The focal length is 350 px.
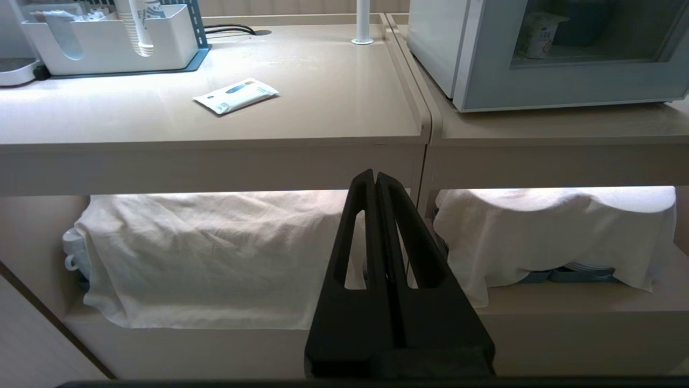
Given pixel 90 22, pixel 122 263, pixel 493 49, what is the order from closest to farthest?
pixel 493 49 → pixel 90 22 → pixel 122 263

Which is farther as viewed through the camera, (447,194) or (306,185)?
(447,194)

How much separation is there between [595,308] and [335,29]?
39.30 inches

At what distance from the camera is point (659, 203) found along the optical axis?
2.535ft

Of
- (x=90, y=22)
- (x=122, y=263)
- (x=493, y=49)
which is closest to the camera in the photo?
(x=493, y=49)

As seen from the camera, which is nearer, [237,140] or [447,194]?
[237,140]

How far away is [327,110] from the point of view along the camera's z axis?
589mm

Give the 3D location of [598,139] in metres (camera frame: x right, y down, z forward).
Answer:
(0.380, -0.090, 0.521)

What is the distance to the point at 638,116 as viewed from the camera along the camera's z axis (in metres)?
0.564

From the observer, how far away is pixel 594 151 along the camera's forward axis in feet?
1.756

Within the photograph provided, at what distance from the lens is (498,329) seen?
890 millimetres

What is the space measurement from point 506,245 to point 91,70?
98.0 cm

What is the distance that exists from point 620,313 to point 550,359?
0.247 metres

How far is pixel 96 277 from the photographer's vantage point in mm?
853

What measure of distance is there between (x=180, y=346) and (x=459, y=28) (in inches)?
37.51

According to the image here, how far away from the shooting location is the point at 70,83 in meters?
0.708

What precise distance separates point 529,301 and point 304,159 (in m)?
0.693

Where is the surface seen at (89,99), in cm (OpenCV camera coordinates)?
(-46.6, -18.3, 64.2)

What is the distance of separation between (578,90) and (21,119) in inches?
35.61

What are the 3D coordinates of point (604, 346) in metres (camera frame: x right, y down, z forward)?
(0.706, 0.396, 0.948)

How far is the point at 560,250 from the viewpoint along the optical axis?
2.716ft

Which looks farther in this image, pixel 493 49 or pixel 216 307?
pixel 216 307

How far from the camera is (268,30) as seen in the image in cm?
100.3
